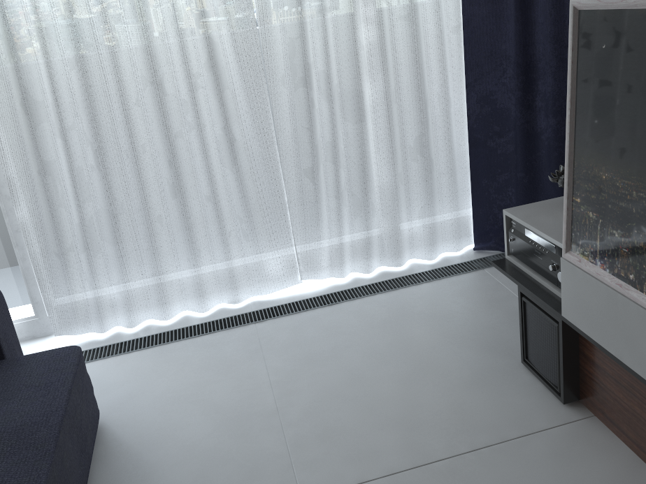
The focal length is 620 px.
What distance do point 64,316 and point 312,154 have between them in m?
1.30

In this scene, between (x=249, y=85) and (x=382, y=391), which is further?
(x=249, y=85)

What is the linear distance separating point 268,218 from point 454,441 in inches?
51.8

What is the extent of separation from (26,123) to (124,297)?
0.84 meters

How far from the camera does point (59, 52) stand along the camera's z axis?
7.84ft

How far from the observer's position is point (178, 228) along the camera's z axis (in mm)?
2713

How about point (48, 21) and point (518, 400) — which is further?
point (48, 21)

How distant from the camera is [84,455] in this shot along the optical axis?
1.91 meters

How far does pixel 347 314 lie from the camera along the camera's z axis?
2671mm

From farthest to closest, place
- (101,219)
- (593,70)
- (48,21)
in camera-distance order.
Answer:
(101,219), (48,21), (593,70)

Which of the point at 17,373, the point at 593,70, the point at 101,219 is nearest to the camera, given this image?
the point at 593,70

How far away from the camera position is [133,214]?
2.66 m

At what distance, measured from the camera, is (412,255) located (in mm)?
3058

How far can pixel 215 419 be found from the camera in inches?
84.1

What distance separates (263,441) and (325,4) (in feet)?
5.62

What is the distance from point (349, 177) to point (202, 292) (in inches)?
33.4

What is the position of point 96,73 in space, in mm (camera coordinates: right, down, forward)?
(-905, -673, 2420)

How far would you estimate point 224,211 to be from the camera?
2.73 m

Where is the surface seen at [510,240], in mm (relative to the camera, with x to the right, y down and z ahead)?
(655, -6, 2165)

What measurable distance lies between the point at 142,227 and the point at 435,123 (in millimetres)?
1401

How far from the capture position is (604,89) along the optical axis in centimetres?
147

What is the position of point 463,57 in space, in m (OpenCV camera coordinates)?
(0.63, -0.83, 2.73)

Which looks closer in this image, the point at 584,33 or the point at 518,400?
the point at 584,33
